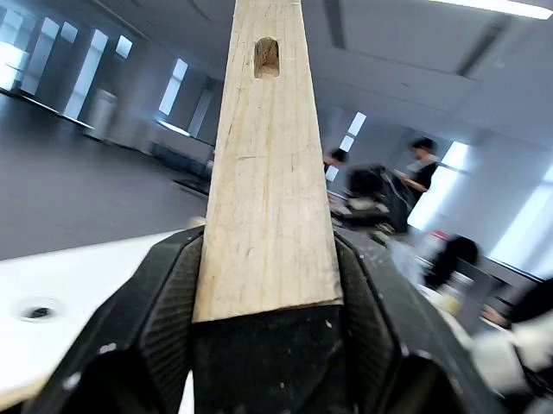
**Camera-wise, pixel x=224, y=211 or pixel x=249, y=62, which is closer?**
pixel x=224, y=211

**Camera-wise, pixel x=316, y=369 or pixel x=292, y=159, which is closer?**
pixel x=316, y=369

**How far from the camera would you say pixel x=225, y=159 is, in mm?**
95

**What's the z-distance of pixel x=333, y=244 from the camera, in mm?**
78

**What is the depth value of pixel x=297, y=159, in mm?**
96

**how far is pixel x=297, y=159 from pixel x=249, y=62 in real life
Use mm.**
54

